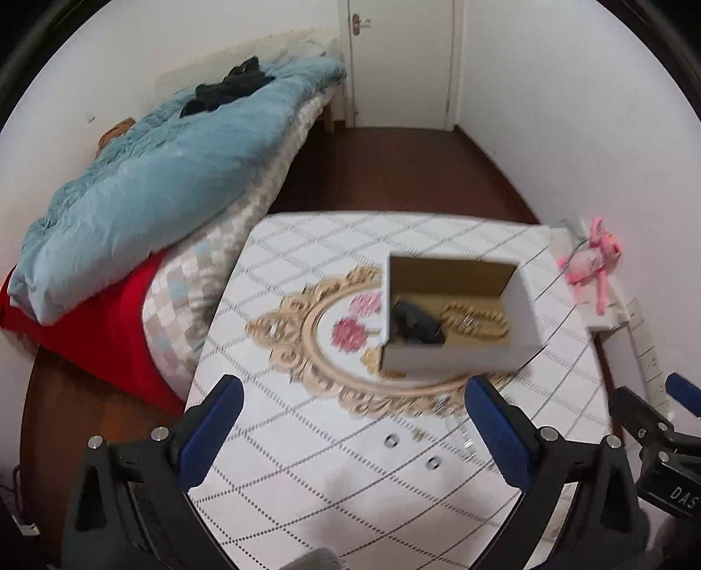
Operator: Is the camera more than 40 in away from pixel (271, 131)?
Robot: No
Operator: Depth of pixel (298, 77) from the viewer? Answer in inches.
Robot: It's 38.2 in away.
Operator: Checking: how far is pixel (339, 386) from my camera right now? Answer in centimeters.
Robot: That's 29.1 cm.
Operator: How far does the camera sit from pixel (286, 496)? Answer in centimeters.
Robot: Maybe 21.6 cm.
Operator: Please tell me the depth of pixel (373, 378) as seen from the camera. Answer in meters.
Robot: 0.296 m or so.
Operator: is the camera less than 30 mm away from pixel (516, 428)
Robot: No
